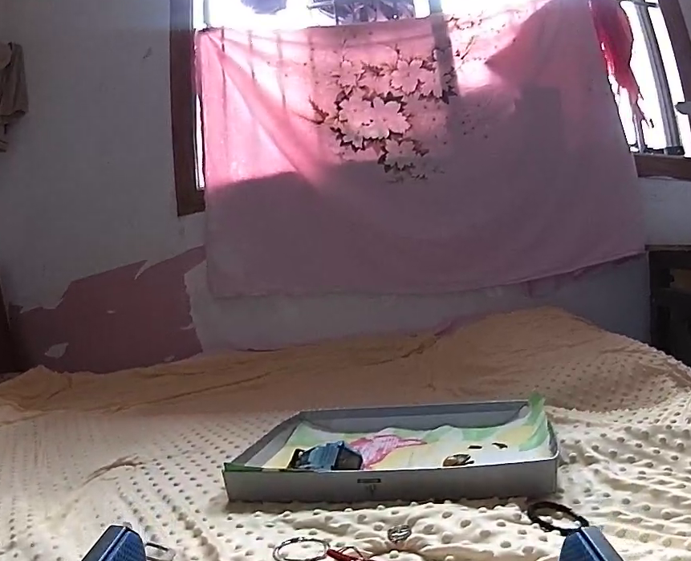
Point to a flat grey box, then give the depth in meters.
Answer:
[385, 487], 0.422 meters

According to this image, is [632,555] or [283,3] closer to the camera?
[632,555]

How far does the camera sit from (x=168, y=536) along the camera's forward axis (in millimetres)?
400

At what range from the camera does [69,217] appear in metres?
1.600

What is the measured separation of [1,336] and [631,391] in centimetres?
196.4

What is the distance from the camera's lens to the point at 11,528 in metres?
0.373

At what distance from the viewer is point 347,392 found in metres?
1.058

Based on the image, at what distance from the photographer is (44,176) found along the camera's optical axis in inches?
63.40

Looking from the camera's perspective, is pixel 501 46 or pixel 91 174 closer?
pixel 501 46

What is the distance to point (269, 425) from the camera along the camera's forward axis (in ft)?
2.343

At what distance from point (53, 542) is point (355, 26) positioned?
155.5 cm

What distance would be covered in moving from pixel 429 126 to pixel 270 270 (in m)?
0.634

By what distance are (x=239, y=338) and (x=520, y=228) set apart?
2.961 feet

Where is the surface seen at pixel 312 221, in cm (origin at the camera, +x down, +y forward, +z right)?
(-17.4, 144.6, -9.5)

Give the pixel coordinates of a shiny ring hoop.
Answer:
[297, 551]

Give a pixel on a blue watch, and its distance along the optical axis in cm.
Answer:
(325, 459), 45.7 cm

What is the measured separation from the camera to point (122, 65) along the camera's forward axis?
154.9 centimetres

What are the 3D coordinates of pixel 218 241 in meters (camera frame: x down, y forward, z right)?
(-0.128, 1.496, -0.388)

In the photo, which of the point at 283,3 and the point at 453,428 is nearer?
the point at 453,428

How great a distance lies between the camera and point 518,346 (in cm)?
99.8
